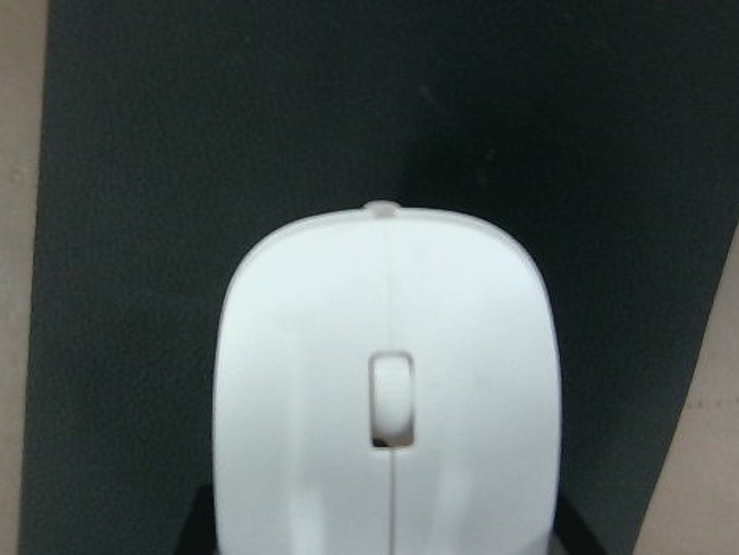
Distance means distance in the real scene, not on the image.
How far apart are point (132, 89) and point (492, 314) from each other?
9.4cm

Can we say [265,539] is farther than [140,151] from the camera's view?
No

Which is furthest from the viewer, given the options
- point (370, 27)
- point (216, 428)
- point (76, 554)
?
point (76, 554)

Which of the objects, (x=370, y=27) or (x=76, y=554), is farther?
(x=76, y=554)

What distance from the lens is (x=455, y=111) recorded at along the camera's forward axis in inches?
6.63

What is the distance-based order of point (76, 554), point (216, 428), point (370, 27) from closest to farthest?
1. point (216, 428)
2. point (370, 27)
3. point (76, 554)

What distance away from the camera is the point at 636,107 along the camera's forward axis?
17.2 centimetres

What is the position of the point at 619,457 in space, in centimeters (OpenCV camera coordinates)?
(6.5, 4.7, 20.0)

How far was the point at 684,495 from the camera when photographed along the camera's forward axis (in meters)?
0.20

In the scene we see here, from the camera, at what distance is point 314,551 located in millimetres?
128

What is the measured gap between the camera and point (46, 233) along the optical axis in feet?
0.55

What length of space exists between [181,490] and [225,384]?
3.25 inches

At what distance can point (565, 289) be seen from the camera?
0.18m

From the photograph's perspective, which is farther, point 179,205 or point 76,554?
point 76,554

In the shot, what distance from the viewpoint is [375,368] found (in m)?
0.12

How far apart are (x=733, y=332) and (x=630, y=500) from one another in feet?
0.17

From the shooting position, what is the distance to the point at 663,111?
0.17m

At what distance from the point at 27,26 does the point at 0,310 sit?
6.7cm

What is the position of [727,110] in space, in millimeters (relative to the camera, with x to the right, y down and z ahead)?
(82, -39, 175)

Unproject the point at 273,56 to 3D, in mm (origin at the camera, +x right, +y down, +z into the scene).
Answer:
(-21, -49, 161)

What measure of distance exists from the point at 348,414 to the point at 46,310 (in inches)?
3.58

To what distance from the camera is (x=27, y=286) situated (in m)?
0.17
